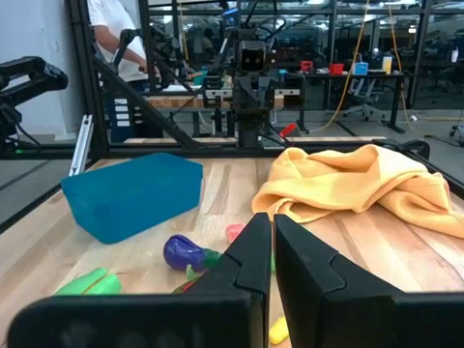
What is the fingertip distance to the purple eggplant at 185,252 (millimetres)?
274
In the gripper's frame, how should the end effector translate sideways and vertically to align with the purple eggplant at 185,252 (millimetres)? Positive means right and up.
(-84, -156)
